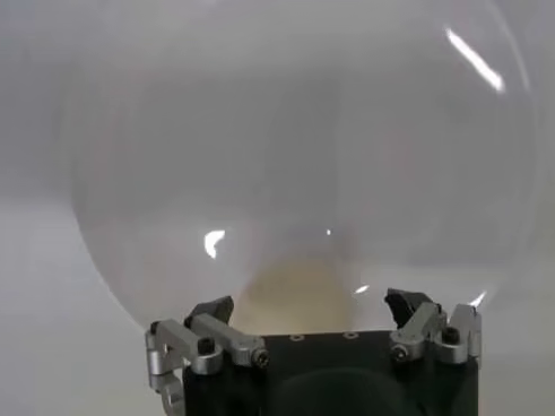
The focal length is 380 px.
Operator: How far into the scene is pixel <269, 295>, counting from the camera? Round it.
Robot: About 27 cm from the camera.
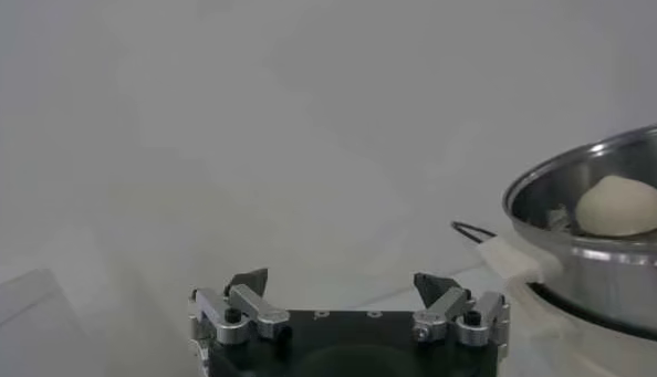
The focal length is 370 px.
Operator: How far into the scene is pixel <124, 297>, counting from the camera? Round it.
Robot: About 73 cm from the camera.
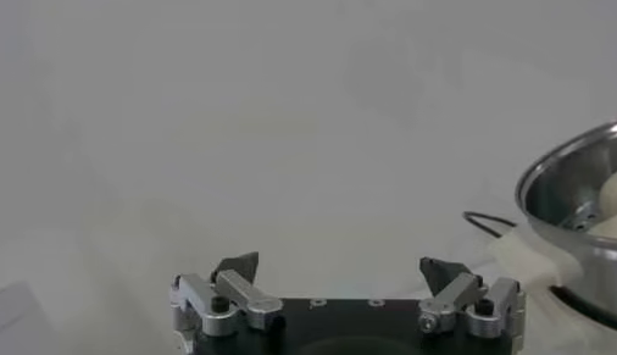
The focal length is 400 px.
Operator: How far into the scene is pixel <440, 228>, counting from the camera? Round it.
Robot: About 68 cm from the camera.
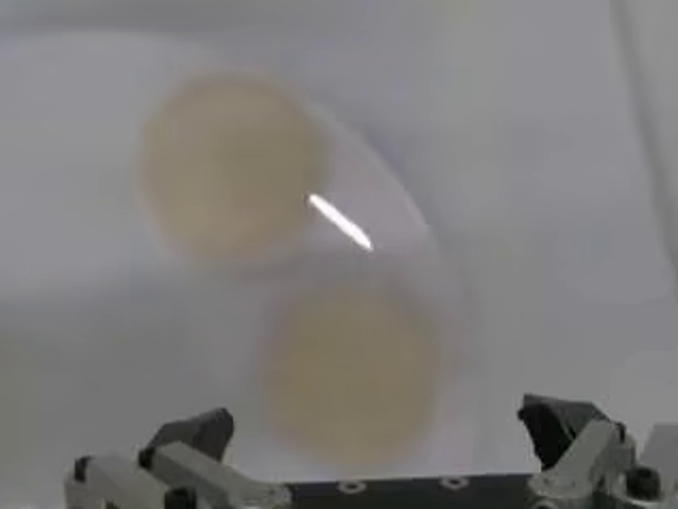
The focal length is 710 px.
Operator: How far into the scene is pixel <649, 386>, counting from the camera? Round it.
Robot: About 41 cm from the camera.
